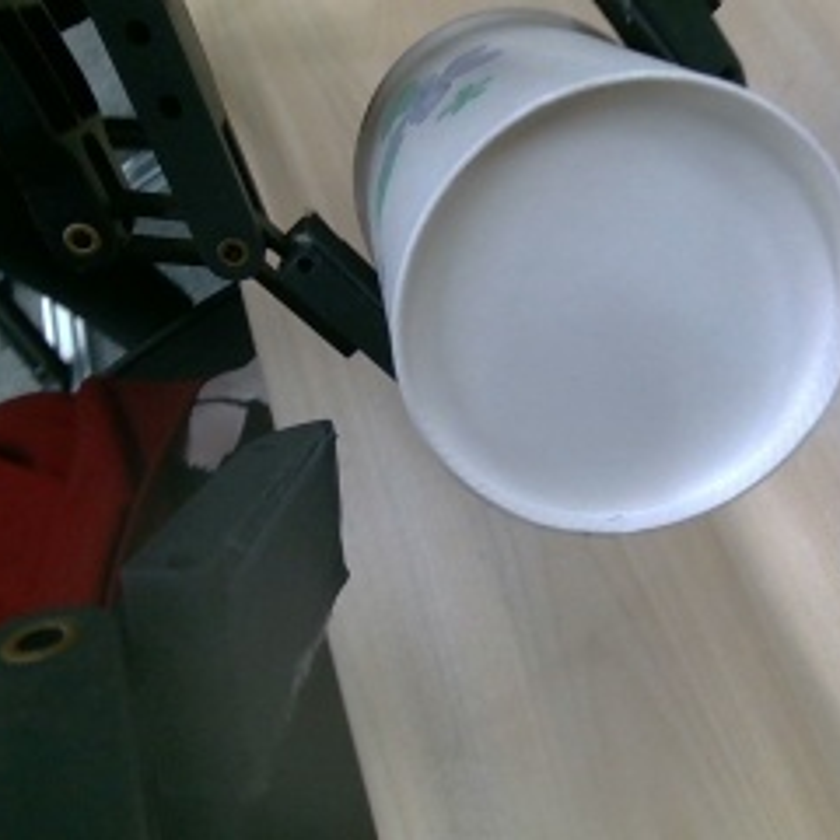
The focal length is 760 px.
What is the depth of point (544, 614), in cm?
19.1
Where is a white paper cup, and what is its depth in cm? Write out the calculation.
Pixel: (607, 218)
Edge pixels: (501, 504), (674, 68)
Size in pixels = √((674 − 501)² + (504 − 68)²) = 469 px
True size ≈ 5.2 cm
Distance from the camera = focal length × true size ÷ size in pixels = 760 × 5.2 ÷ 469 = 8.4 cm
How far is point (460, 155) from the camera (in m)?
0.077
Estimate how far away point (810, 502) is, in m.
0.176
